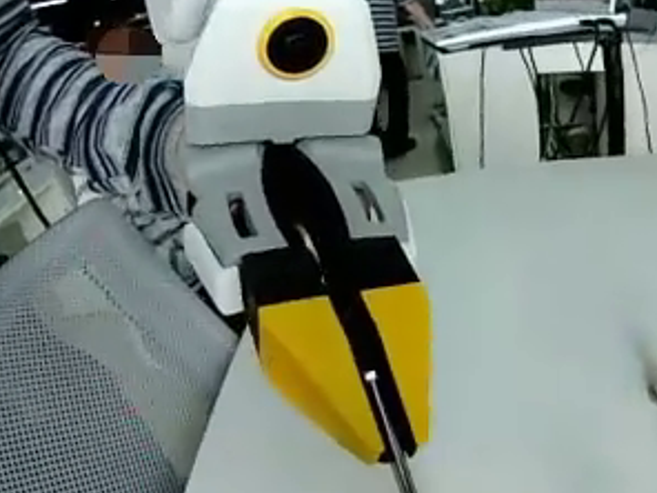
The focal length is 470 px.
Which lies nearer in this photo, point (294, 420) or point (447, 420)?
point (447, 420)

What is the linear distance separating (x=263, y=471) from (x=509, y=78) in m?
1.907

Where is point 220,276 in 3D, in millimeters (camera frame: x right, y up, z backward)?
(-33, -8, -140)

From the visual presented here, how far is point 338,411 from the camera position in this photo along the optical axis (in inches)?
4.32

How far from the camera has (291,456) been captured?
0.247 metres

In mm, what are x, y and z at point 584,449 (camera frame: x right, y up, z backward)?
(128, -101, -195)

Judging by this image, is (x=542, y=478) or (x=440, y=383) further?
(x=440, y=383)

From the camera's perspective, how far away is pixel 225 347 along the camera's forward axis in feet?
1.164

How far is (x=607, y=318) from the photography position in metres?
0.273

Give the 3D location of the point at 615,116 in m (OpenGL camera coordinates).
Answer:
(0.504, 0.254, -0.712)

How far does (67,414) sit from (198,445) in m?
0.097

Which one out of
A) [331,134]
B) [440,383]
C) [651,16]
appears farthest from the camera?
[651,16]

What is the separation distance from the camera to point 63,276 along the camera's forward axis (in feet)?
0.913

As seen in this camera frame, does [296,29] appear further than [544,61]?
No

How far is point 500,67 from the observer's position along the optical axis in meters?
1.762

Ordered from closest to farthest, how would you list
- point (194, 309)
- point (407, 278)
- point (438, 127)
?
point (407, 278), point (194, 309), point (438, 127)

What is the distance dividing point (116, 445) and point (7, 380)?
0.079 metres

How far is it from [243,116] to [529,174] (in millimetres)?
427

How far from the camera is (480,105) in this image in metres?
1.798

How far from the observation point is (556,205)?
428 millimetres

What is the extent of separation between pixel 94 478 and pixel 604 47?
88.2cm

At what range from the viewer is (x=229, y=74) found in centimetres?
15.8

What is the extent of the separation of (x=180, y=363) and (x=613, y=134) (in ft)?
2.631
